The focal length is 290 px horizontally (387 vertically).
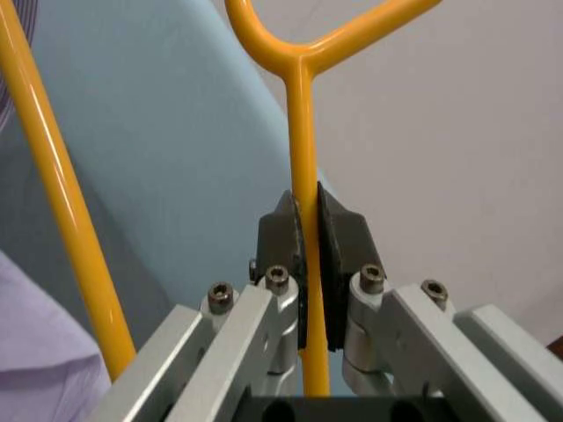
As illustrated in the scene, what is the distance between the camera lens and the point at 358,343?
8.8 centimetres

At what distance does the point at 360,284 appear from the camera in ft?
0.277

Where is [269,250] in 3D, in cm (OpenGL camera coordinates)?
(-0.3, -0.9, -9.7)

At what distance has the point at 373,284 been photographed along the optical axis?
82 mm

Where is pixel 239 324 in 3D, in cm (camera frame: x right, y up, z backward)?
(-0.9, -2.0, -6.9)

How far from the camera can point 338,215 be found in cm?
11.0

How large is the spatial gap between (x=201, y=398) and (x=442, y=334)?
0.166ft

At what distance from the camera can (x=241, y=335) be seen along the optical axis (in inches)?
2.60

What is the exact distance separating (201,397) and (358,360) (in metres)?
0.054

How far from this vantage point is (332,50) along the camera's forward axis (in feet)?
0.401

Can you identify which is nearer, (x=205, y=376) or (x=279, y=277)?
(x=205, y=376)

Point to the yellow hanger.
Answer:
[296, 123]

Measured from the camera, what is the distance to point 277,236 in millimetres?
101

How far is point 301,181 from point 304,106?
0.079 feet

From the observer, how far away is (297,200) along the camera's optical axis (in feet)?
0.407

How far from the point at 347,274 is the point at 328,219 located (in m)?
0.023

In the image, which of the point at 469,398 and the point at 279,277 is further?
the point at 279,277
